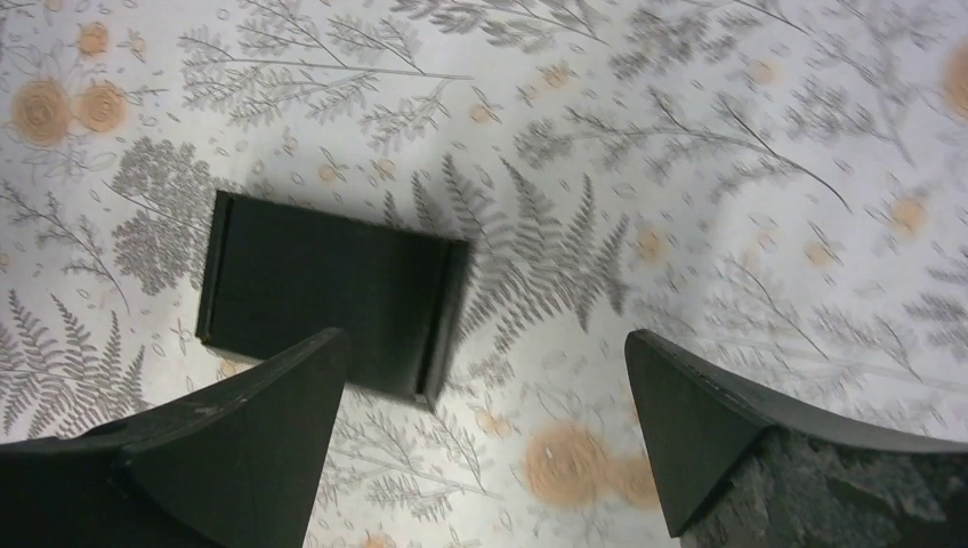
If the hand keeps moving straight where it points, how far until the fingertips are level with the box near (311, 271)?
7.6 centimeters
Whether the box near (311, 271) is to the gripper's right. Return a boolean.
false
